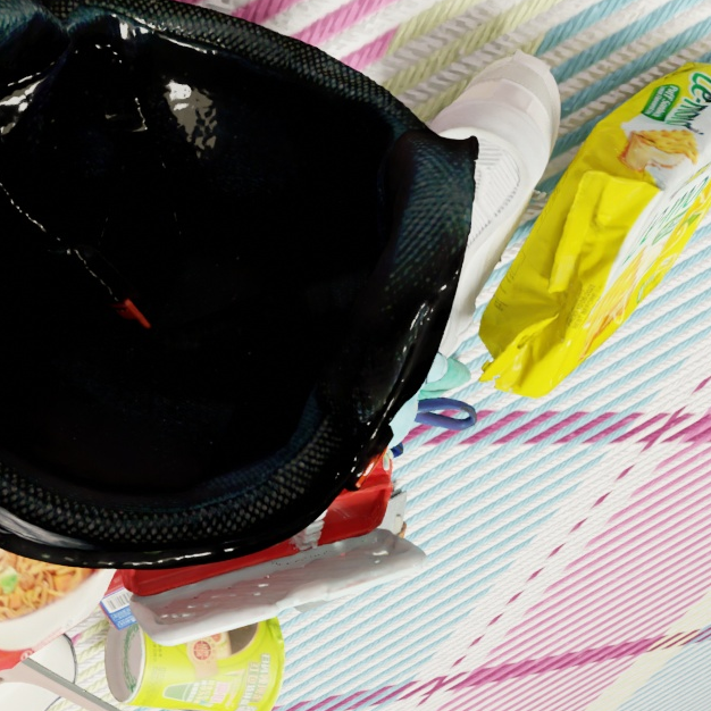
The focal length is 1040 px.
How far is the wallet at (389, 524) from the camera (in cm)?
91.9
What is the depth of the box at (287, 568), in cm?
70.2
